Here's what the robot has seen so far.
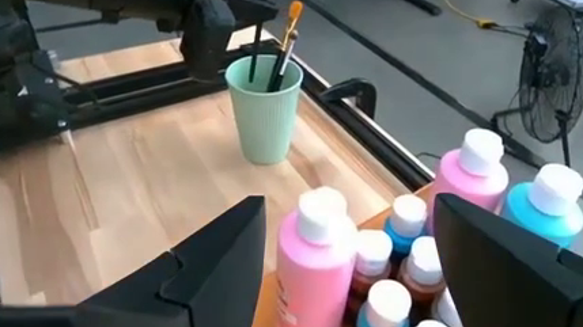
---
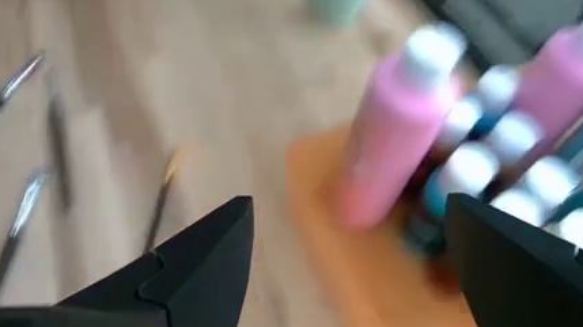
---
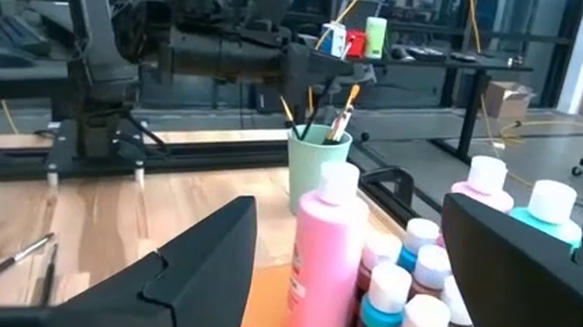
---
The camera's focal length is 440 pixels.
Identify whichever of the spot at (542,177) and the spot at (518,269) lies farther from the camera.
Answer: The spot at (542,177)
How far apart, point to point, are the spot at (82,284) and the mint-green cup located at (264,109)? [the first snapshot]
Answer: 22.9 centimetres
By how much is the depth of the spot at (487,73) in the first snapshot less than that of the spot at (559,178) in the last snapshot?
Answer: 71.9 centimetres
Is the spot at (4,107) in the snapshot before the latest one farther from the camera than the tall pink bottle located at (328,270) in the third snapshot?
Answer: Yes
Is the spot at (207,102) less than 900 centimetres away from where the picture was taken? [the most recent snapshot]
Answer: Yes
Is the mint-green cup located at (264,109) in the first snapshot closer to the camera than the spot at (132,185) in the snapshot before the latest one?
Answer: No
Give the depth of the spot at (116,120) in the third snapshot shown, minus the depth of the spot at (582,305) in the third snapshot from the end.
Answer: 56.5 centimetres
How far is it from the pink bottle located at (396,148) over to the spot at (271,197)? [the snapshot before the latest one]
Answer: 12.6 centimetres
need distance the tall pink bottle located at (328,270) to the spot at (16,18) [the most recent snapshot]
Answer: 131.8 centimetres
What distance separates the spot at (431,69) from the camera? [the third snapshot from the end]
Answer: 238.4 centimetres
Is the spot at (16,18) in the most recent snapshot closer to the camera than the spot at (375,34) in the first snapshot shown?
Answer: Yes
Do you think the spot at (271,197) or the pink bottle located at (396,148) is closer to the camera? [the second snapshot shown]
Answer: The pink bottle located at (396,148)
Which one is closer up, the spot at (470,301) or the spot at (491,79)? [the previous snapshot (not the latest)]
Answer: The spot at (470,301)
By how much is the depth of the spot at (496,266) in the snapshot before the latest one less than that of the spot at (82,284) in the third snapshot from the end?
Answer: 31.6 centimetres
